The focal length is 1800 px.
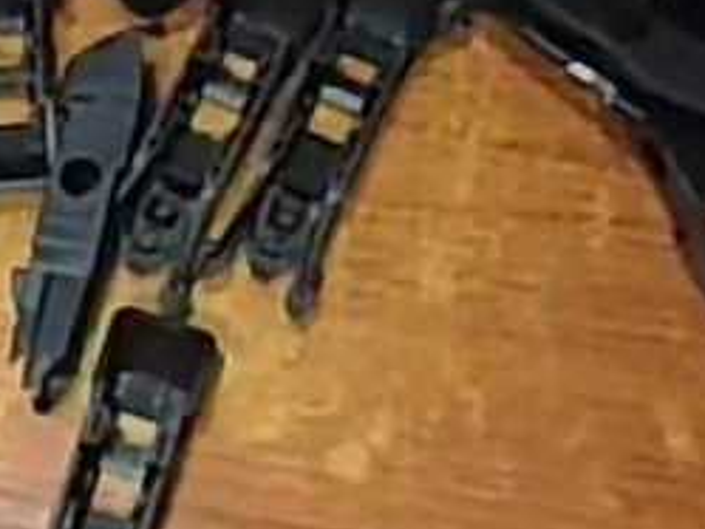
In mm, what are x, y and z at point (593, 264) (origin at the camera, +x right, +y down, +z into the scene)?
(42, 0, 334)

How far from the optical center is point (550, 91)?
0.34 metres

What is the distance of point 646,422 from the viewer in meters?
0.33

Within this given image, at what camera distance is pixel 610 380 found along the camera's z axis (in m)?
0.33

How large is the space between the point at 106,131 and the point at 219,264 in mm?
32

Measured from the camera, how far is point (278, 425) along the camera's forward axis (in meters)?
0.32

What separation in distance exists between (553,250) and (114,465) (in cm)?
8.8

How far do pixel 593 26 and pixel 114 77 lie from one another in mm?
83

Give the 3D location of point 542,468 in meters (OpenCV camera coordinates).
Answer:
(0.032, 0.035, 0.323)

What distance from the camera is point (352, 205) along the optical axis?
13.11 inches

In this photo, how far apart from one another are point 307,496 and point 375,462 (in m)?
0.01

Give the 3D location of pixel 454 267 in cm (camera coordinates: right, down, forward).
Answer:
(1.8, 0.0, 33.1)

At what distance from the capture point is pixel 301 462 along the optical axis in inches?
12.55

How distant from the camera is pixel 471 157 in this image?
13.27 inches

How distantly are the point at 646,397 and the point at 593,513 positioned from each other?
23mm

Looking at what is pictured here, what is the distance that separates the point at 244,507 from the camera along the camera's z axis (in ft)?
1.03

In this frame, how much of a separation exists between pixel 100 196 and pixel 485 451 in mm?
81

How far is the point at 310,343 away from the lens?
32.5 cm
